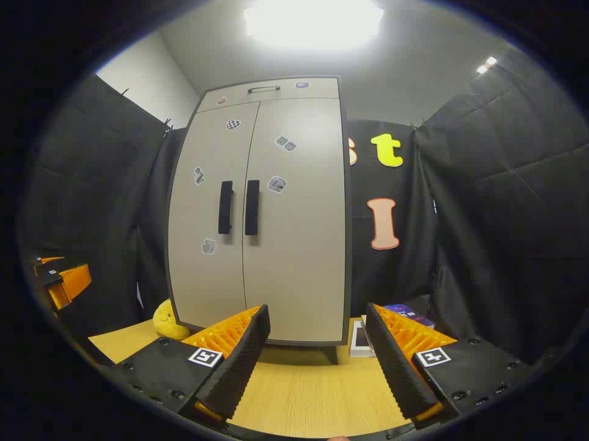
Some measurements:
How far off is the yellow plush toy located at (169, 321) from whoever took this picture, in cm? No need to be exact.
Looks like 51 cm.
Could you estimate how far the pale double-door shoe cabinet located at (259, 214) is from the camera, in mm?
Depth: 472 mm.
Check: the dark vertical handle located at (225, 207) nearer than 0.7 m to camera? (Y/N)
Y
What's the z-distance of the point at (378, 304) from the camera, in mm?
I'd say 972 mm.
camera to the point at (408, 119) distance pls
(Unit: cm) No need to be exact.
It's roughly 106 cm from the lens.
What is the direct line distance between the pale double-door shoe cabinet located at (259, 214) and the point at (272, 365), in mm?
Around 517 mm, point to point.
